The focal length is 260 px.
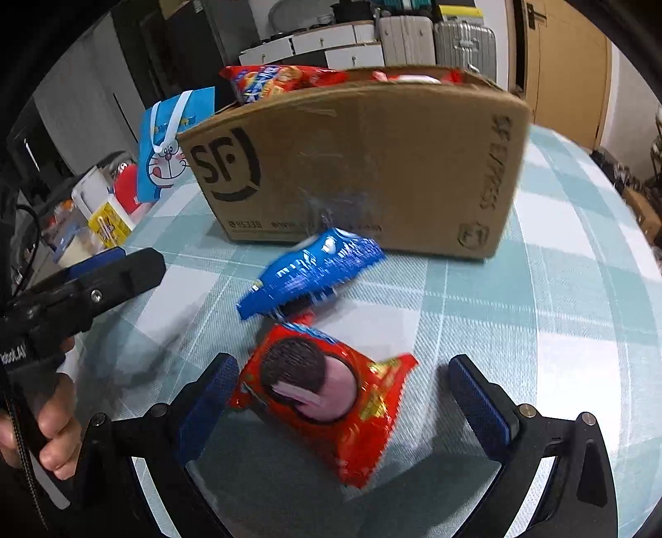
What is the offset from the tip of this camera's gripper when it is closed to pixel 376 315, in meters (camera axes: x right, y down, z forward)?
(0.020, -0.018, 0.031)

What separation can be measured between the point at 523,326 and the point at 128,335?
351mm

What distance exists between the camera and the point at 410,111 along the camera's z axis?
95 millimetres

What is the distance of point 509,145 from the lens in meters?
0.090

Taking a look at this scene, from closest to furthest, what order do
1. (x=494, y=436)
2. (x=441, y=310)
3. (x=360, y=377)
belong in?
1. (x=494, y=436)
2. (x=360, y=377)
3. (x=441, y=310)

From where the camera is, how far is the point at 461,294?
15.7cm

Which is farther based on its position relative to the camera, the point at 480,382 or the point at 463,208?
the point at 463,208

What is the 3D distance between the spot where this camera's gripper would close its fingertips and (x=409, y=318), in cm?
5.1

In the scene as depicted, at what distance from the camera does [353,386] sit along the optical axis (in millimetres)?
110

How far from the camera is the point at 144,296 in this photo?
22.1 centimetres

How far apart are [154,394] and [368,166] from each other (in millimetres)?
229

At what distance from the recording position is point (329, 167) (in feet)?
0.438

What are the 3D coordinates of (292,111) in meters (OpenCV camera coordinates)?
(-0.027, -0.092, 0.109)

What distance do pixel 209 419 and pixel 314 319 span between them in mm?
99

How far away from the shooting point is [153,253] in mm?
83

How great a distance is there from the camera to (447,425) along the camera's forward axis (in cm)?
11.2

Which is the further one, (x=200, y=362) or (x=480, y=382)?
(x=200, y=362)

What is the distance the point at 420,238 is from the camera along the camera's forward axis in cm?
16.1

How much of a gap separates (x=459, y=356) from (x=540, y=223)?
0.171 metres

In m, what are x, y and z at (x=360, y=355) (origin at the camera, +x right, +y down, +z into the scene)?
(0.009, 0.034, 0.122)

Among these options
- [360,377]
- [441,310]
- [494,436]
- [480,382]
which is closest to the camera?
[494,436]

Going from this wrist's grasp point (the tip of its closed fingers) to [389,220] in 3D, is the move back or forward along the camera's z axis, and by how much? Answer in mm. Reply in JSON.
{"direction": "forward", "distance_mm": 27}

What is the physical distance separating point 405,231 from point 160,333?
225mm

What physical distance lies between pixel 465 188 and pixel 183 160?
2.047ft

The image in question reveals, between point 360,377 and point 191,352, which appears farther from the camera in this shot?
point 191,352

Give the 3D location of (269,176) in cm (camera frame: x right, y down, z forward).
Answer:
(-4.8, -7.2, 14.9)

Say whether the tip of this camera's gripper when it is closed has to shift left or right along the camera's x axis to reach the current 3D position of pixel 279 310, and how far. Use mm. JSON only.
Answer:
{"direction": "left", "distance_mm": 32}
